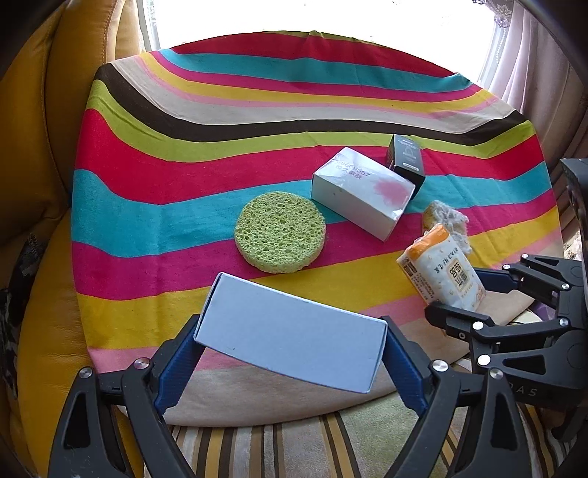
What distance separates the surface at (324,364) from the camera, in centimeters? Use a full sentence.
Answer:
In camera coordinates, the surface at (324,364) has a depth of 8.5 cm.
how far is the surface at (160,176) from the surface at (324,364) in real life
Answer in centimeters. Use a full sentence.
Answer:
The 3D distance between the surface at (324,364) and the surface at (160,176) comes to 26.0 cm.
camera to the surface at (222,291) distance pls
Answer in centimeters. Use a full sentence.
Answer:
The surface at (222,291) lies at roughly 9.7 cm from the camera.
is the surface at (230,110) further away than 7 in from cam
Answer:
yes
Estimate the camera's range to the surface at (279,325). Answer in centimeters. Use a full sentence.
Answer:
Seen from the camera, the surface at (279,325) lies at a depth of 9.2 cm.
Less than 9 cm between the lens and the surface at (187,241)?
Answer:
no
